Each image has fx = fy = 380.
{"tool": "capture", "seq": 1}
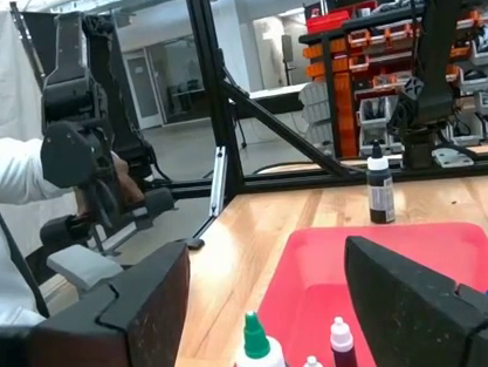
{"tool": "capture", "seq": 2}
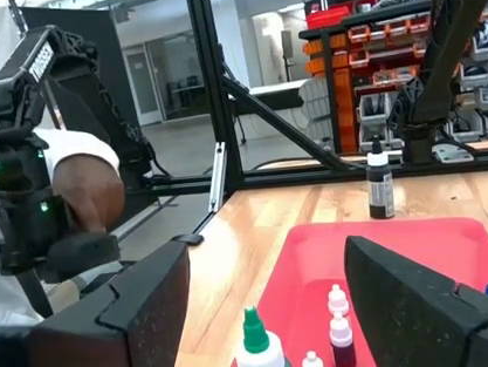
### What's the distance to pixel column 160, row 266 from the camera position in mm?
roughly 81 millimetres

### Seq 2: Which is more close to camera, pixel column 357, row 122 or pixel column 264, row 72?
pixel column 357, row 122

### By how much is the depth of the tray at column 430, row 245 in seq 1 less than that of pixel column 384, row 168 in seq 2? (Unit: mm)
102 millimetres

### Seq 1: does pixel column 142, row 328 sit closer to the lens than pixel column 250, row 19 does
yes

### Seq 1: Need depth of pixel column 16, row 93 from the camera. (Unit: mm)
roughly 1580 millimetres

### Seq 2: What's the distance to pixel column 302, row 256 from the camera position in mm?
roughly 434 millimetres

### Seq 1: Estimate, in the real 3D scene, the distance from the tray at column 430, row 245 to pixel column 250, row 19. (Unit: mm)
roughly 3583 millimetres

